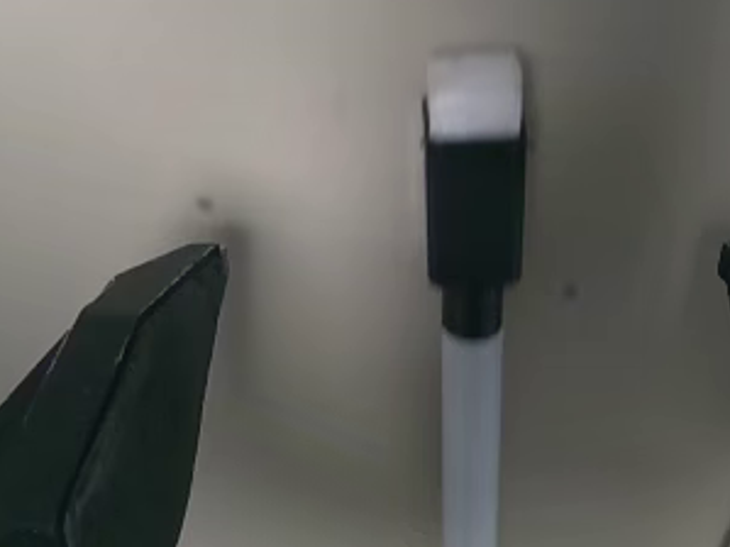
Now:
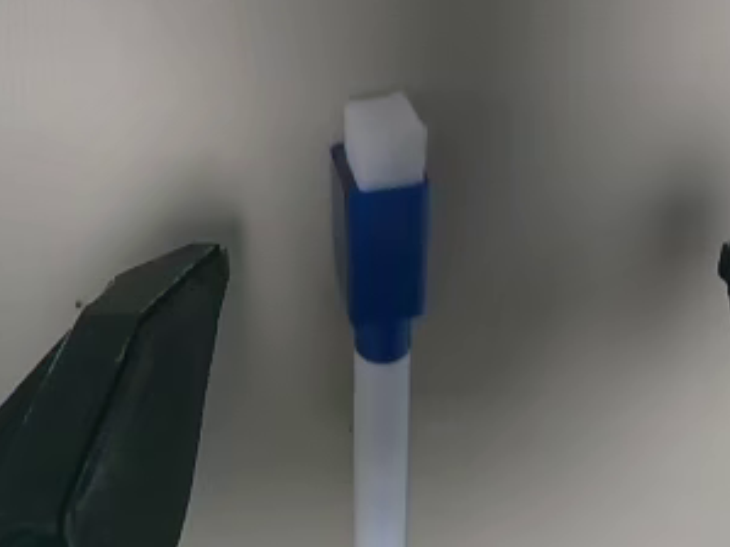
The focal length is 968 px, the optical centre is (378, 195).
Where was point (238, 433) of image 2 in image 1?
[709, 467]
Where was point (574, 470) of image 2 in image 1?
out of view
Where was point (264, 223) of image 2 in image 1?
out of view
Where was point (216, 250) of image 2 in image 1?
on the gripper
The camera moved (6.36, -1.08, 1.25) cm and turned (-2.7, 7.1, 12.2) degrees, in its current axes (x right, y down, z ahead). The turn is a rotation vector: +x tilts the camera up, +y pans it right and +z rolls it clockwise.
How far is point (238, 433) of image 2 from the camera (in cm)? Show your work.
Same point in image 1: (709, 467)
Lens distortion: small
Without the rotation = (709, 467) rotated by (2.7, -7.1, -12.2) degrees = (620, 350)
Shift in x = 620 - 238 = 382 px
Pixels from centre = 620 - 378 = 242 px
Depth = (focal length * move right - pixels from centre * move ahead) / shift = (968 * 6.36 - 242 * 1.25) / 382 = (6156.48 - 302.5) / 382 = 5853.98 / 382 = 15.3 cm
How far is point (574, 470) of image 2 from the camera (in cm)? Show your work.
Same point in image 1: out of view, so can't triangulate
Depth by eye ≈ 17.7 cm
